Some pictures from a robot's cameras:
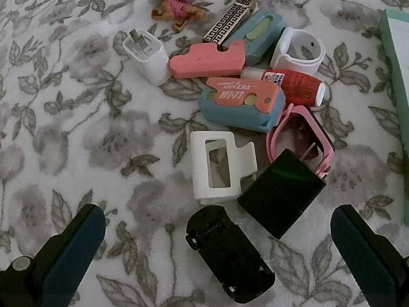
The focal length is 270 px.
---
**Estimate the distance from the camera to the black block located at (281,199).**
17.8 cm

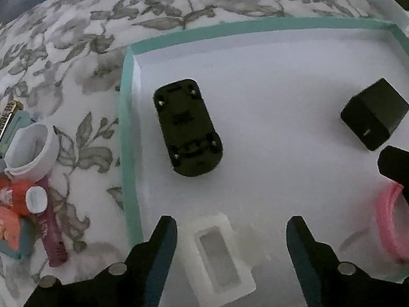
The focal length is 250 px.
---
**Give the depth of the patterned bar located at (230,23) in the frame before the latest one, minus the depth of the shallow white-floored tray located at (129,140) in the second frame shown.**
9.1 cm

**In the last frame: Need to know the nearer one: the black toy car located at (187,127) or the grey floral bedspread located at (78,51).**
The black toy car

